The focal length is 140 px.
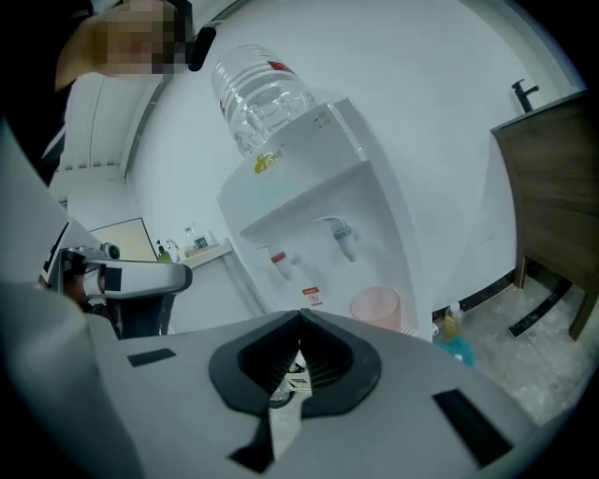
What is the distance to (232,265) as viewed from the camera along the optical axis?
0.720m

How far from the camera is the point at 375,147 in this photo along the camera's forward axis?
5.67 inches

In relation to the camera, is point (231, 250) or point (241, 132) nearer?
point (241, 132)

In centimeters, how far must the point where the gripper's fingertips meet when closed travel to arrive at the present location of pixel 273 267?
18.4

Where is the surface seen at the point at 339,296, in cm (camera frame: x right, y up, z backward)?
(7.4, -11.0, -25.3)

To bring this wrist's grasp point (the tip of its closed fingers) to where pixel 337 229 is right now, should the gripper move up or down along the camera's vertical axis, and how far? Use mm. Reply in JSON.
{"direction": "up", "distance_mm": 64}

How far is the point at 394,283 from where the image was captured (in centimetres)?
20.7

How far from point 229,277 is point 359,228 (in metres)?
0.710

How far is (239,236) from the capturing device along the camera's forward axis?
266mm

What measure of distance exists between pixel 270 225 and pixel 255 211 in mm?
44

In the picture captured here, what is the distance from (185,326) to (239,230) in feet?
1.987

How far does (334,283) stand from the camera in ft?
0.820

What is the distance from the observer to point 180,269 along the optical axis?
0.128 metres

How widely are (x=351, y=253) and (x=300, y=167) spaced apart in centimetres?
13.4

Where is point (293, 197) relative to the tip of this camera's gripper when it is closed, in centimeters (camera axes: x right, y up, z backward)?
(-0.3, 11.2, -9.4)

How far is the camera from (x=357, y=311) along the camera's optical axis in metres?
0.239

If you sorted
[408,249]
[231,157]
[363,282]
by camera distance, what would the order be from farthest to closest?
[231,157], [363,282], [408,249]

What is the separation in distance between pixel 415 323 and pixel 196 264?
77.0 cm

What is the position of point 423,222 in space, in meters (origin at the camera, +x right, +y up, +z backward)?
(0.193, 0.025, -0.180)

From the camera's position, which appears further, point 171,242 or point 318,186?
point 171,242

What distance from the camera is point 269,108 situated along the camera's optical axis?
23.1cm

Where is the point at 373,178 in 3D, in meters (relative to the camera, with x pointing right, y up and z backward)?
(0.098, 0.080, -0.168)

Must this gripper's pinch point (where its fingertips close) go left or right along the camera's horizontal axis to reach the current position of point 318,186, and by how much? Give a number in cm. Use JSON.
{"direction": "right", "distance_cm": 3.2}

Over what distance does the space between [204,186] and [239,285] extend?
58.1 cm

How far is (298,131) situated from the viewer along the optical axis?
0.167 m

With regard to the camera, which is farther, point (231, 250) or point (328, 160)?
point (231, 250)

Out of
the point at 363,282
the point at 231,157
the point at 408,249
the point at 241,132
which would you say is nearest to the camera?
the point at 408,249
